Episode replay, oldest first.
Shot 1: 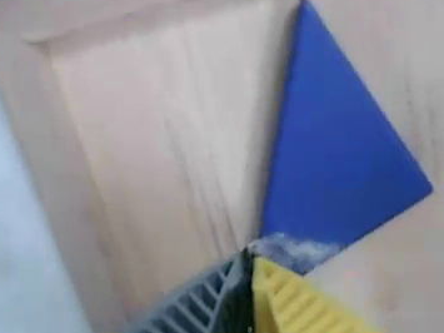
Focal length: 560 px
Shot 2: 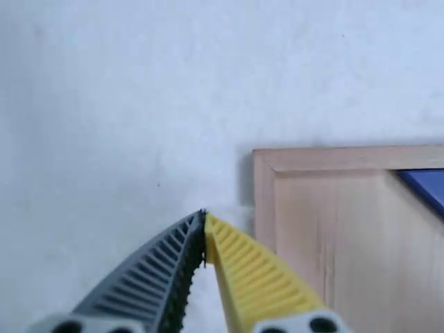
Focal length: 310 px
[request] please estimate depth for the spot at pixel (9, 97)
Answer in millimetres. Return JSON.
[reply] {"answer_mm": 144}
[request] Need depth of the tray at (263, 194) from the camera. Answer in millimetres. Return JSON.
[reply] {"answer_mm": 137}
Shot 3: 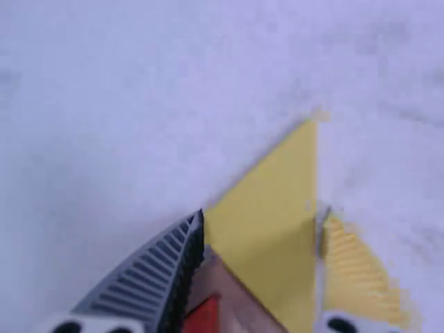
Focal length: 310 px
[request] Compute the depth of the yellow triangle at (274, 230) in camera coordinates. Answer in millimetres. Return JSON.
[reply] {"answer_mm": 123}
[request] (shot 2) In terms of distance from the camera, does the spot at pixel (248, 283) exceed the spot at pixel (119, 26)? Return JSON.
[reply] {"answer": false}
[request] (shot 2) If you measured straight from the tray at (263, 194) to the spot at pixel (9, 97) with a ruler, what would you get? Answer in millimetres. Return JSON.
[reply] {"answer_mm": 123}
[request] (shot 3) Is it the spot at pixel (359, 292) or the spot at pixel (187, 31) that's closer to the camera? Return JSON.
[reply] {"answer": "spot at pixel (359, 292)"}
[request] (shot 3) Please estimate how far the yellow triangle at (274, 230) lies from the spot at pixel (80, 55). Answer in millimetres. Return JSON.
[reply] {"answer_mm": 111}
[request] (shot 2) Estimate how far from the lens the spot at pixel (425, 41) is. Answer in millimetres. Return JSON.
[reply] {"answer_mm": 138}
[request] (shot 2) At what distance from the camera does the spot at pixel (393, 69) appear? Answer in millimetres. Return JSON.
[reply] {"answer_mm": 139}
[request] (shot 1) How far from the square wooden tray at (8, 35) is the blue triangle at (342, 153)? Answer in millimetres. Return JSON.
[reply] {"answer_mm": 75}
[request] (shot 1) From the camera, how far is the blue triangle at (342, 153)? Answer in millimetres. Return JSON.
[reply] {"answer_mm": 120}
